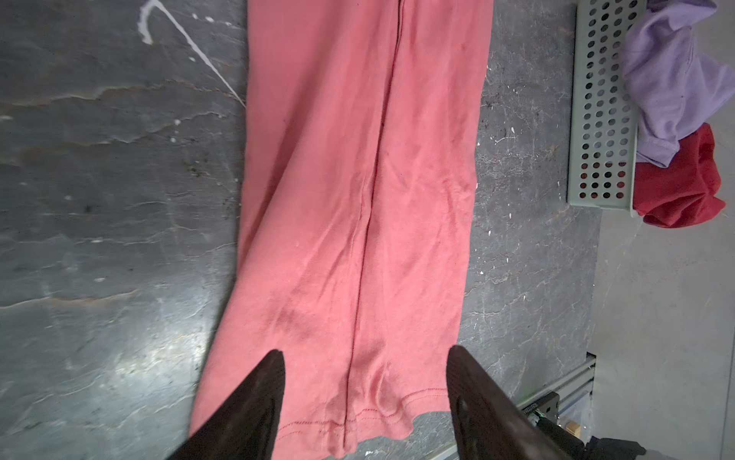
Estimate the true distance between the spot at pixel (435, 320) and the hem seen at (358, 418). Use cm.
Answer: roughly 11.3 cm
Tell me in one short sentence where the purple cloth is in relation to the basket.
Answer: The purple cloth is hanging over the side of the basket.
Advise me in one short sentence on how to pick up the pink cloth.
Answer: Pinch a raised fold of the pink cloth gently and lift it slowly so it doesn't bunch up or drag.
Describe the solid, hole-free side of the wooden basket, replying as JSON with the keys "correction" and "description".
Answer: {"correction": "The basket looks like plastic rather than wood, and its side is not solid.", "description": "pale green-grey side with rows of round holes"}
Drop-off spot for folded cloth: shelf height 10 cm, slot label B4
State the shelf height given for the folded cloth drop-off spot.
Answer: 10 cm
